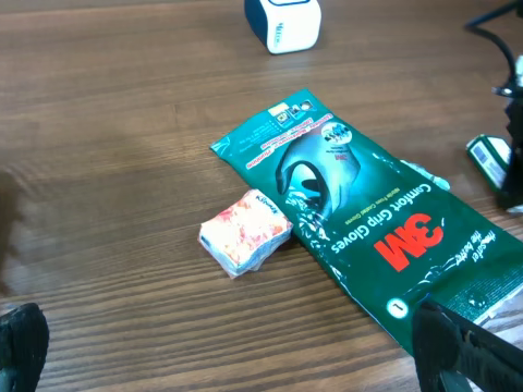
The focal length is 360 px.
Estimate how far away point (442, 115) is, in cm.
47.4
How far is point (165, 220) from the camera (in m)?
0.345
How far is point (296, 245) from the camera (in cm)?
33.7
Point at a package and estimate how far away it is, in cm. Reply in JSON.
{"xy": [398, 240], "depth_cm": 32.0}
